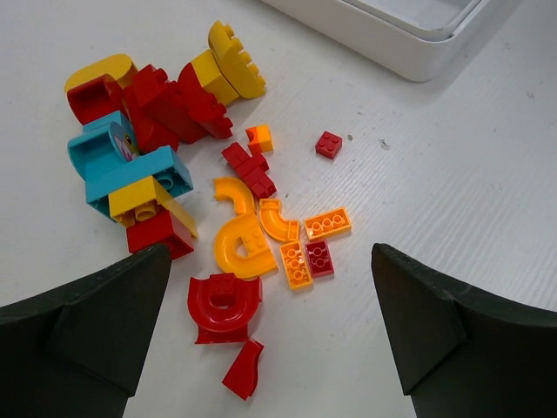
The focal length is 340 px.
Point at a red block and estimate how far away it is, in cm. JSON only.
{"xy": [240, 379], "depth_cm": 21.5}
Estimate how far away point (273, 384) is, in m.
0.223
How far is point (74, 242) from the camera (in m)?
0.282
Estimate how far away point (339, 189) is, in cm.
26.2
